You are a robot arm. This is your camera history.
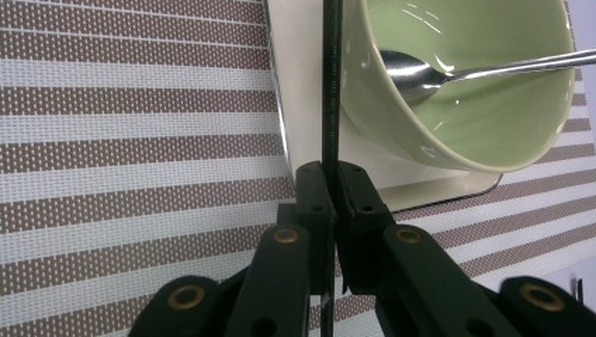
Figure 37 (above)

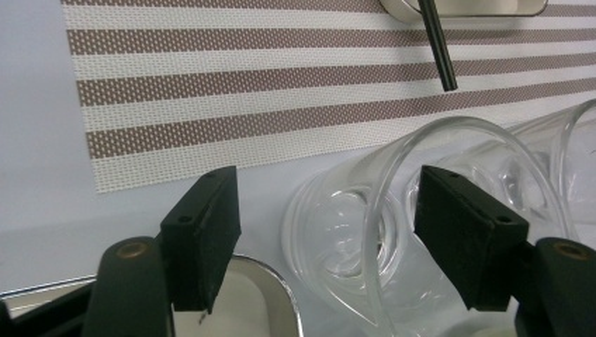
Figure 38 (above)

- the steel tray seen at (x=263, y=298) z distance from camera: 0.13 m
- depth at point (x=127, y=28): 0.14 m
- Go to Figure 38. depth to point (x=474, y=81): 0.21 m
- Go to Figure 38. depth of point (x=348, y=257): 0.16 m
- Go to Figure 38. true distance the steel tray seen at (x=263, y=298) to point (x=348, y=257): 0.05 m
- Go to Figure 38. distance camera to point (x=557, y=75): 0.25 m
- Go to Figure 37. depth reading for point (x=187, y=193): 0.14 m
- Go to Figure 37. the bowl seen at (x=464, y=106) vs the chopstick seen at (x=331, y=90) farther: the bowl
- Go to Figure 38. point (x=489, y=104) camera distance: 0.22 m
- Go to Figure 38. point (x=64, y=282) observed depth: 0.12 m
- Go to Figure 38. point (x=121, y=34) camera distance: 0.14 m
